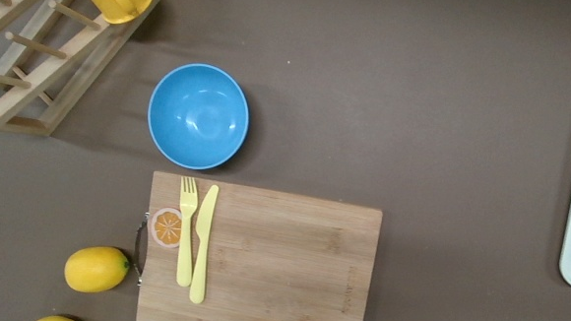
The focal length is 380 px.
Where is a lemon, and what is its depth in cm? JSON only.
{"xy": [95, 269], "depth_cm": 53.0}
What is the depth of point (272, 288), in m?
0.545
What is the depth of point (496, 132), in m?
0.512
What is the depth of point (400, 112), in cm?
52.3
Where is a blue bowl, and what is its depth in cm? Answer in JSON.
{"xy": [199, 108], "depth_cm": 53.5}
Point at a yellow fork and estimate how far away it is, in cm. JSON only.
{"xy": [187, 183], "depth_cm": 54.1}
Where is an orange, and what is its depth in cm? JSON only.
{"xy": [165, 223], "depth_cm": 55.1}
